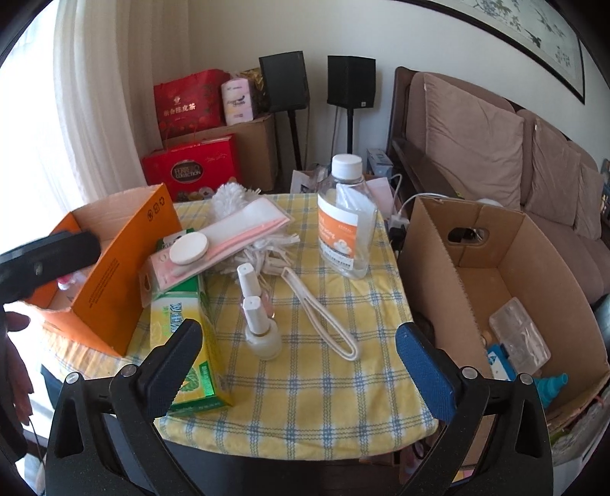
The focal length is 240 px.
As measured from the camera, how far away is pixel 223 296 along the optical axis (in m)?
0.262

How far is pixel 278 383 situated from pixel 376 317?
0.389 ft

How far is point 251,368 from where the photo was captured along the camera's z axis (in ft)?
0.640

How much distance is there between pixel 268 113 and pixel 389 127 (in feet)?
1.828

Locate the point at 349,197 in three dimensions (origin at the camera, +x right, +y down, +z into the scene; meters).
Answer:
(0.048, -0.053, 0.215)

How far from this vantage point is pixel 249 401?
0.556ft

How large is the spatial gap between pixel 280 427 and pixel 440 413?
14.4 centimetres

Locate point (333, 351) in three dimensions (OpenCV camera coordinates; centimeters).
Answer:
(3.2, 9.2, 20.5)

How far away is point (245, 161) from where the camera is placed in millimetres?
732

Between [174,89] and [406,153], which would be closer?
[174,89]

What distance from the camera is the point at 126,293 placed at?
0.216 m

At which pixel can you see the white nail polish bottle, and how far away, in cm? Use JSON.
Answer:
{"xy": [260, 332], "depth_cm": 17.7}

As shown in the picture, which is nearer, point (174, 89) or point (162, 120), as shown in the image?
point (174, 89)

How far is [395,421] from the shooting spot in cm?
14.6

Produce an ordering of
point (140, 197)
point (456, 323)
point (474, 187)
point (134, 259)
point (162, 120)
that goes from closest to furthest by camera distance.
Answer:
point (456, 323)
point (134, 259)
point (140, 197)
point (162, 120)
point (474, 187)

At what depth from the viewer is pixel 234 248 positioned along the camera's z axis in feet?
0.819

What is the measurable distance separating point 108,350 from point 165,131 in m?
0.721

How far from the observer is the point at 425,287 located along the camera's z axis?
0.838 ft
